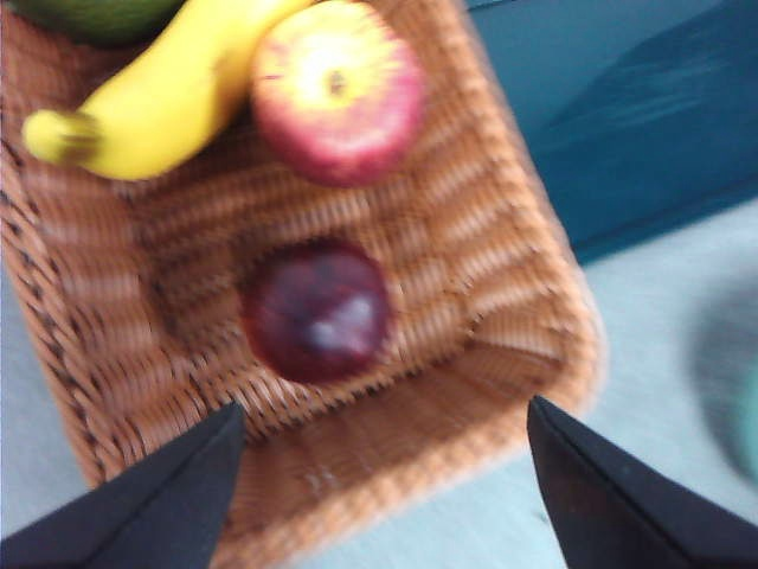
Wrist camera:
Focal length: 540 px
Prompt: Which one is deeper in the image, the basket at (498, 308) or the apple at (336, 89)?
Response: the basket

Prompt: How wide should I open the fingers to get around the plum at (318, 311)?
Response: ~5.7 cm

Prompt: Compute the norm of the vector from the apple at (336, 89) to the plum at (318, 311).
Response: ~8.5 cm

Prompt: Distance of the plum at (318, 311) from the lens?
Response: ~19.1 cm

